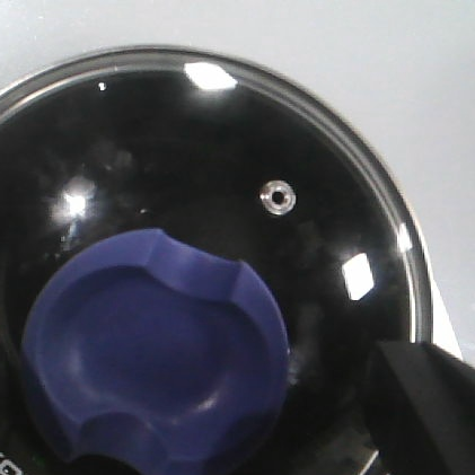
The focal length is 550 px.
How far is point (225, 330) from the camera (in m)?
0.121
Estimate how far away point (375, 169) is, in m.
0.168
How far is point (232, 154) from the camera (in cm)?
16.3
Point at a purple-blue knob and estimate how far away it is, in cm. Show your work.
Location: (156, 343)
Opposite edges: (31, 313), (279, 409)
Apparent span = √((279 - 31)² + (409 - 313)²) = 266 px
Actual span ≈ 5.8 cm
Depth = focal length · actual span / apparent span = 550 · 5.8 / 266 = 12.0 cm
